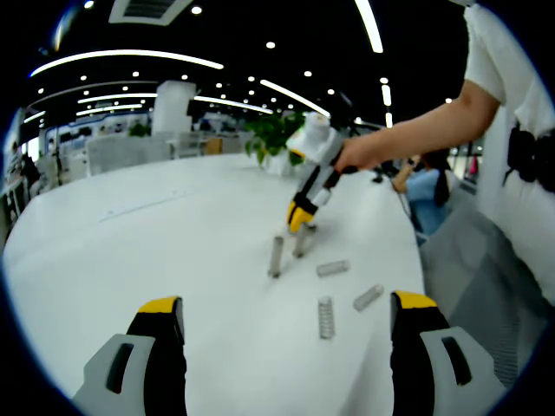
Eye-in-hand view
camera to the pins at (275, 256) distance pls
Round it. 0.22 m, roughly.
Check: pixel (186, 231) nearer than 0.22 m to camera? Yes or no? No.
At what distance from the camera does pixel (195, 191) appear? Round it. That's 0.49 m.
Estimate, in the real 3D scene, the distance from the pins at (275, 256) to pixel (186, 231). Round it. Around 0.18 m, point to point.
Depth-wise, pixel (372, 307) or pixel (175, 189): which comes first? I'd say pixel (372, 307).
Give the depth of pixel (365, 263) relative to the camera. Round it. It's roughly 0.29 m from the lens.
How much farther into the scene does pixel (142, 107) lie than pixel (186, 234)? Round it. Roughly 3.38 m farther from the camera.
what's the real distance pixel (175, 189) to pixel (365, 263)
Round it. Close to 0.52 m.
